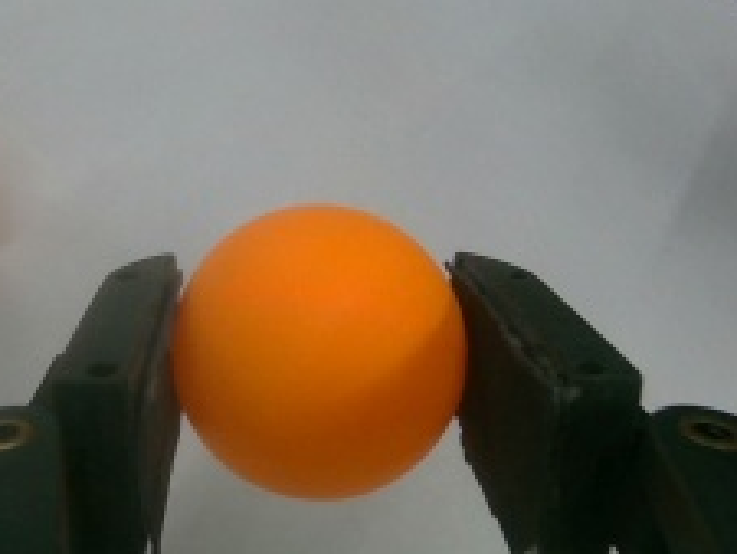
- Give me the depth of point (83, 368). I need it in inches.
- 2.8 in
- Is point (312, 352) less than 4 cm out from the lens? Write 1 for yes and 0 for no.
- 0
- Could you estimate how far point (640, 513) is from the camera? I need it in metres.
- 0.073 m
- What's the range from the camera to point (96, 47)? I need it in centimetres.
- 21.1 cm
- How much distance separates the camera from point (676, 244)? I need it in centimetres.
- 29.2 cm
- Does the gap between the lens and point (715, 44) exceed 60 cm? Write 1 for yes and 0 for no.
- 0
